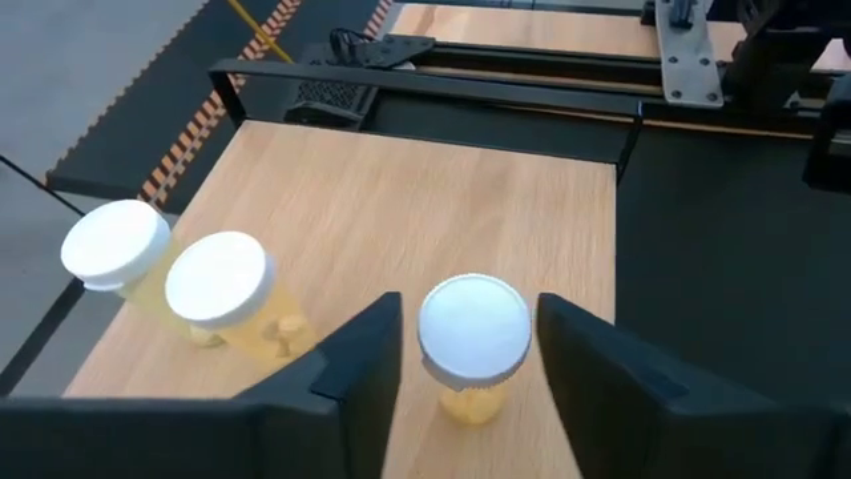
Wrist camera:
Which way in the image should the bottle at (226, 294) be dragged so it ends up nearer the white cap at (474, 312), left or right?
A: right
B: left
A
If the white cap at (474, 312) slid into the bottle at (226, 294), which way would the bottle at (226, 294) get knocked from the camera's view, right or left?
A: left
B: right
A
